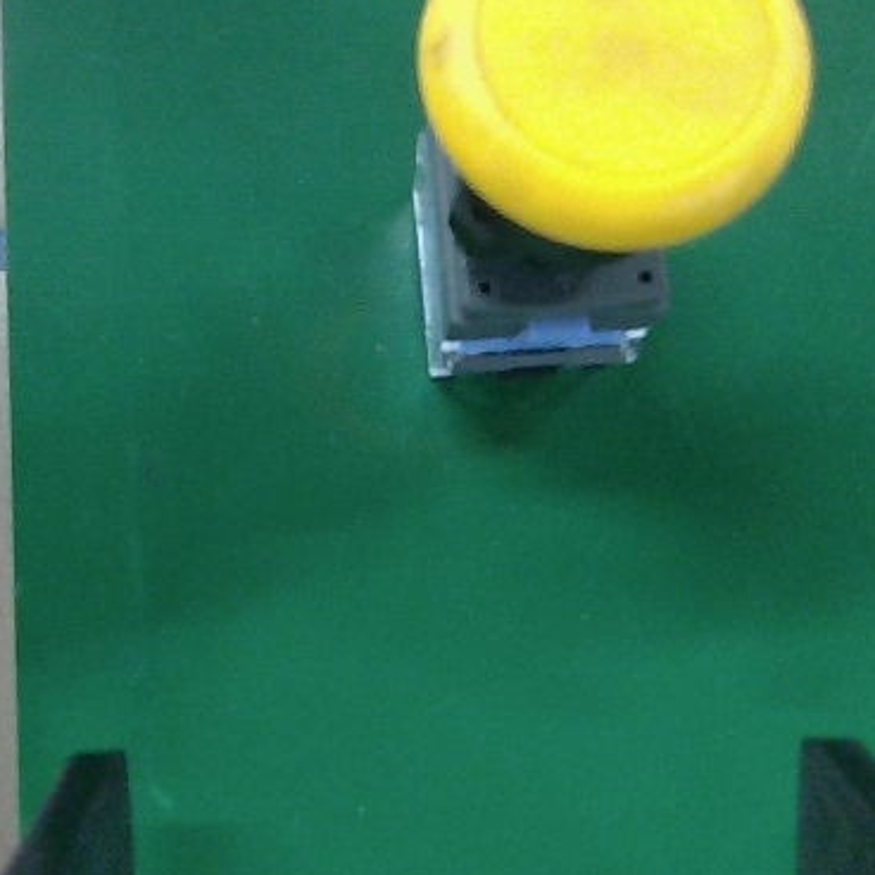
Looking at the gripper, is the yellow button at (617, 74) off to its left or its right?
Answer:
right
